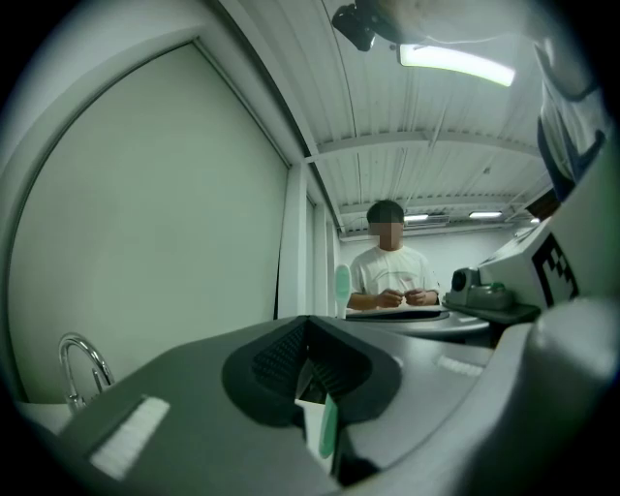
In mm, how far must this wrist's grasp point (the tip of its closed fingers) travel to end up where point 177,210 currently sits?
731

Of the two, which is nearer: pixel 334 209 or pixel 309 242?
pixel 309 242

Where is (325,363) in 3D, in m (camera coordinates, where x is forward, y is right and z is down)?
(0.082, 0.010, 0.078)

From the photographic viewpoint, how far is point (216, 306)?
0.67 metres

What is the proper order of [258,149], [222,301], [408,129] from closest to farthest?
[222,301] < [258,149] < [408,129]

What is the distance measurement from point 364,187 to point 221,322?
9.380 ft

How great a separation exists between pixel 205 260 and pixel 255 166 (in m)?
0.83

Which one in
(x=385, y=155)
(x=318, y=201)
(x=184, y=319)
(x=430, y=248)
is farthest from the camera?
(x=430, y=248)

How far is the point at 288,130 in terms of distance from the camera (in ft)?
4.04

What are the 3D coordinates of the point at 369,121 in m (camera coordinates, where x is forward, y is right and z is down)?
(1.313, 0.697, -1.467)

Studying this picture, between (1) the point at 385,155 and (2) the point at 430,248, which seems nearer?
(1) the point at 385,155

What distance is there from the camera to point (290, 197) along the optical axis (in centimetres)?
152.9

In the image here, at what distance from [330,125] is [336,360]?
202.9 cm

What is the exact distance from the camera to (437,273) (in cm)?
335.5

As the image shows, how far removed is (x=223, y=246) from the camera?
2.487 feet

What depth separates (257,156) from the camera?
1.06 m

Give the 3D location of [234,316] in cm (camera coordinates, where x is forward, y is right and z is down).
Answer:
(79.1, -45.8, 42.4)

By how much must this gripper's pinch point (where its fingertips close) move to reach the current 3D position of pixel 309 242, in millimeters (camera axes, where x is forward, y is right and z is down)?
(2120, -9, -126)

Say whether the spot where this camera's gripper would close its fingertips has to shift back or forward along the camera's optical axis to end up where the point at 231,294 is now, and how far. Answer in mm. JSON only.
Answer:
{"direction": "forward", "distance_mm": 676}

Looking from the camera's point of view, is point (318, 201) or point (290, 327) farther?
point (318, 201)

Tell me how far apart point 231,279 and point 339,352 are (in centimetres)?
88.3

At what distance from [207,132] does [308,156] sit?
132.6 cm

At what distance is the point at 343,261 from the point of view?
14.049 ft

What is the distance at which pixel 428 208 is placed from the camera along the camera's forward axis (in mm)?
2864

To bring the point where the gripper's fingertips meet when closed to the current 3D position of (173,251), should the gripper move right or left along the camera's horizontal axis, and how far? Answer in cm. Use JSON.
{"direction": "left", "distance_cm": 57.4}

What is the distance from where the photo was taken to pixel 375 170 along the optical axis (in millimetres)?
2090

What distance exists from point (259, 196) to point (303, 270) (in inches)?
31.43
